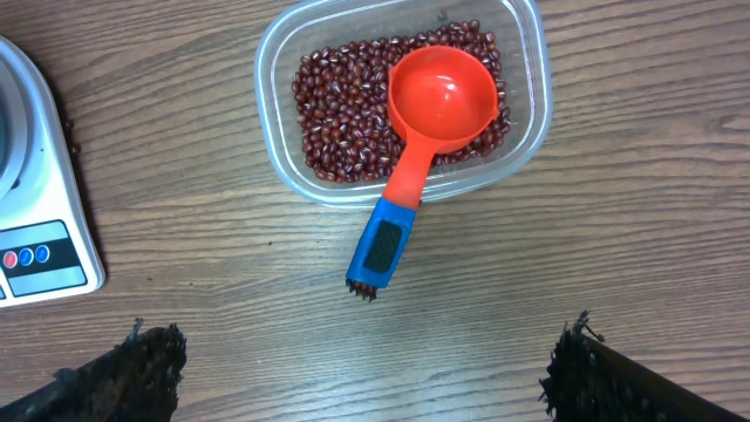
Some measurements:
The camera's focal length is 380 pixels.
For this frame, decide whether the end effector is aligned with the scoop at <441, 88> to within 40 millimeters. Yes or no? No.
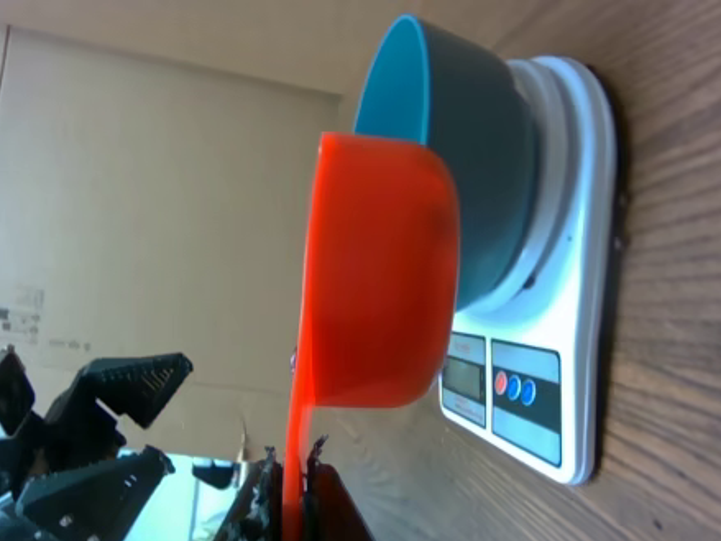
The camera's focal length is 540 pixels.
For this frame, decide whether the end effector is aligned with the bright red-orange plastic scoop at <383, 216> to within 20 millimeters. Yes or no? No.
